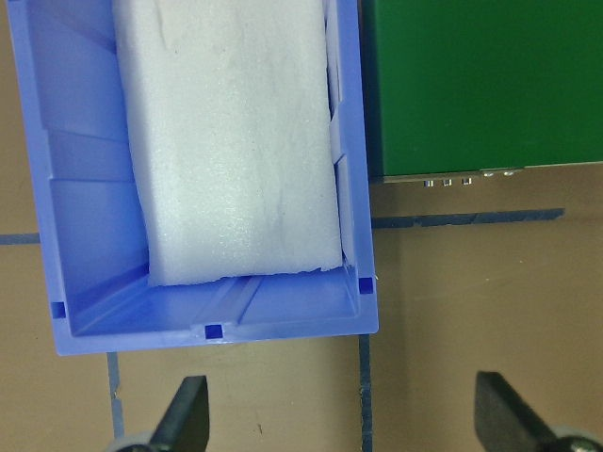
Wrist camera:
Is the separation between point (322, 77) and the camera under 200 millimeters? Answer yes or no.

no

Relative to the camera, is point (582, 315) farther off than point (584, 75)? Answer yes or no.

yes

Under 140 millimeters from the camera, point (513, 155)? Answer yes or no.

no

Please report the distance between the lens and point (204, 238). Give it in mm.

about 377 millimeters

Can you tell how far point (84, 164) is from the camera in mm?

about 308 millimeters

